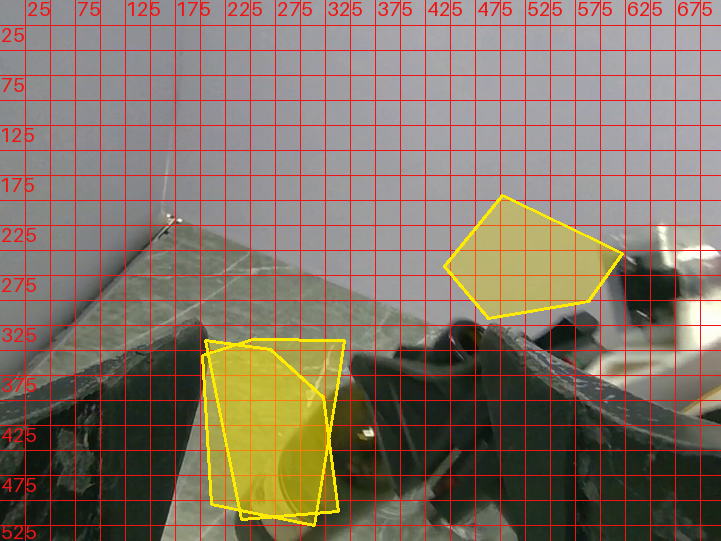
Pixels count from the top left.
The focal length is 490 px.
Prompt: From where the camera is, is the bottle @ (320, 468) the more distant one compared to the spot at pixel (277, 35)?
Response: No

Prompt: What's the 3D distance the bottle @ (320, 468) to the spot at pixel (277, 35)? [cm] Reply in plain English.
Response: About 48.9 cm apart.

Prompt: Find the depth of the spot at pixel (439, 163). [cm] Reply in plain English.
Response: 61.8 cm, roughly.

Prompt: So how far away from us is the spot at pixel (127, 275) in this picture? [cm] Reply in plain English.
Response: About 62.8 cm.

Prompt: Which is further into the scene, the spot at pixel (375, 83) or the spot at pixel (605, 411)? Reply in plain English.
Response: The spot at pixel (375, 83), it's more distant.

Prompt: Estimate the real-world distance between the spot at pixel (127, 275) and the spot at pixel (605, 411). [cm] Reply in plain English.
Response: My estimate is 64.7 cm.

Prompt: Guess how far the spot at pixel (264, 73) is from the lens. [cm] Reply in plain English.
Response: Somewhere near 60.2 cm.

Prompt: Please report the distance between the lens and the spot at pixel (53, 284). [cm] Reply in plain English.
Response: The spot at pixel (53, 284) sits about 52.6 cm away.

